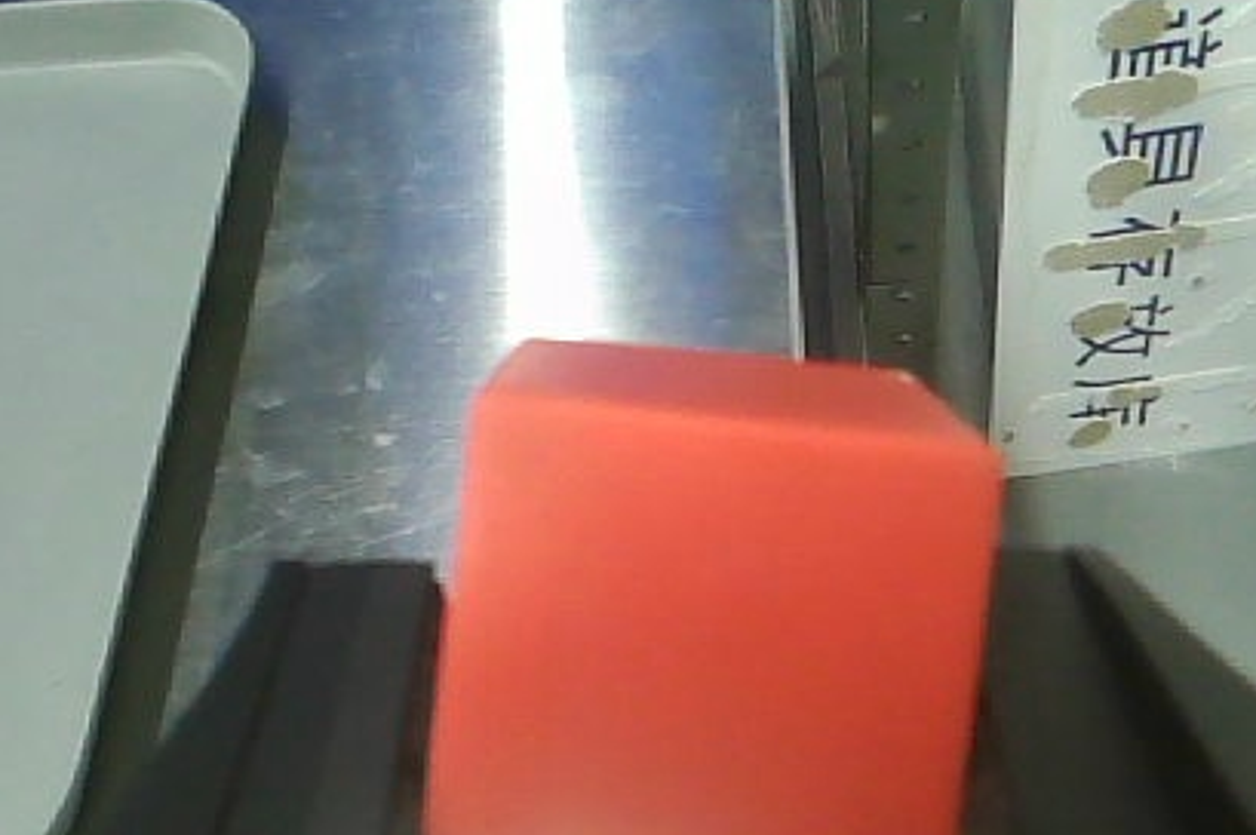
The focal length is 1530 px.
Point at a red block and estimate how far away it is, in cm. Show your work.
Location: (713, 636)
Opposite edges: (448, 618), (976, 677)
Apparent span = sqrt((976 - 448)**2 + (677 - 618)**2) = 531 px
Physical span ~ 3.3 cm
Depth = focal length * physical span / apparent span = 1530 * 3.3 / 531 = 9.5 cm
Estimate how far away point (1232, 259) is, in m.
1.004
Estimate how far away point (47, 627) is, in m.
0.311
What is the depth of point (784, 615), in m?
0.094
